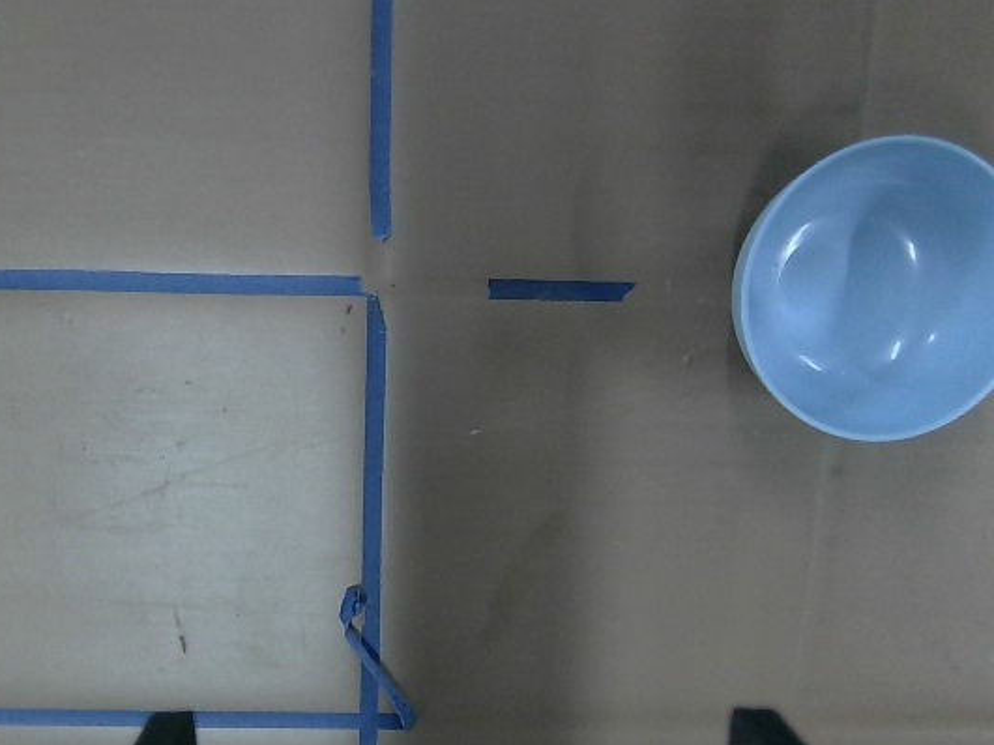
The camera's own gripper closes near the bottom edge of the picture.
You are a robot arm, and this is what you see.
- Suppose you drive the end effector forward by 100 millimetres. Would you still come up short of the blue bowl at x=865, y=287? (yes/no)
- yes
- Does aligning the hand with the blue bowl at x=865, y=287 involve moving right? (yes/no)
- yes
